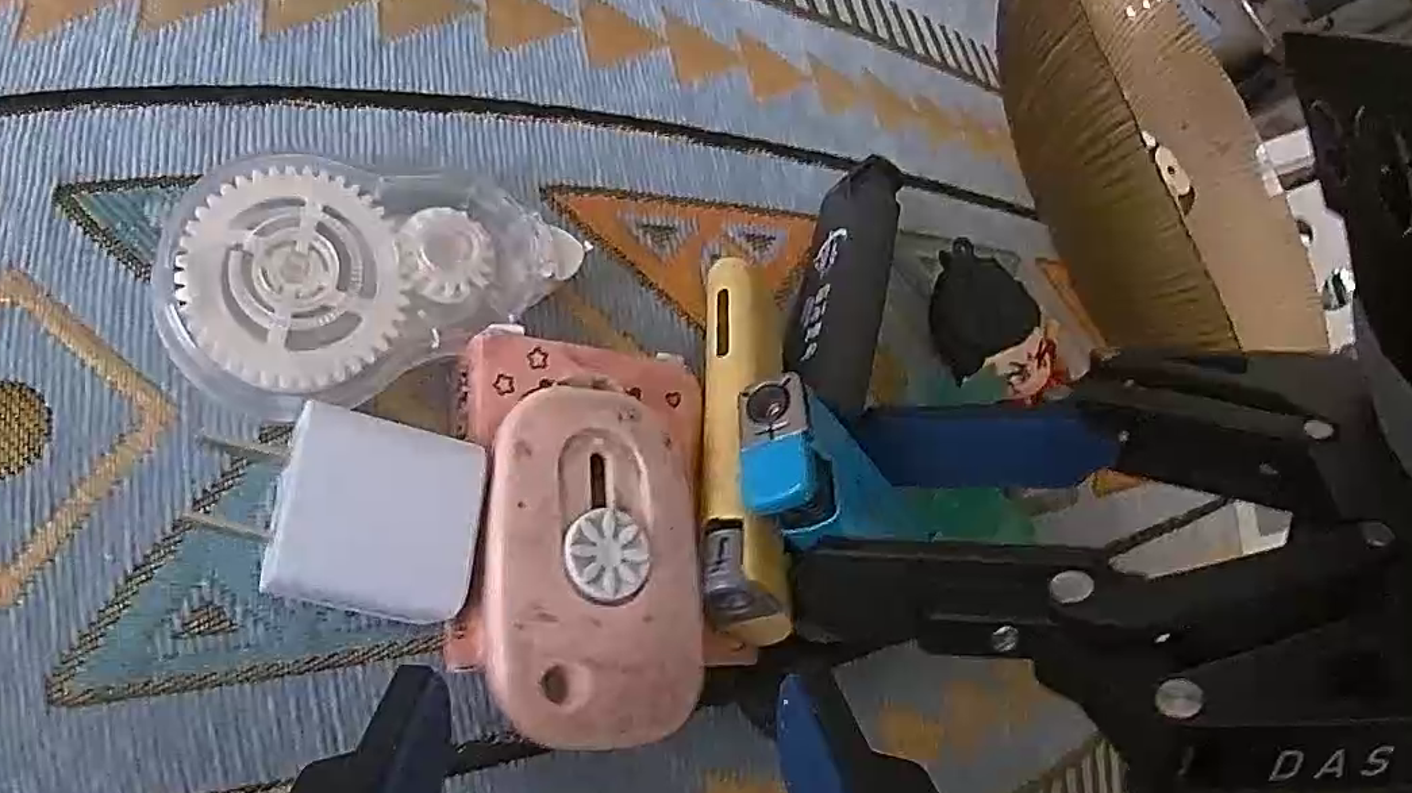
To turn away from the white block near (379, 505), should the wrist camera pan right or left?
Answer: right
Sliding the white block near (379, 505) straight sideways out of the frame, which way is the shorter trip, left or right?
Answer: left
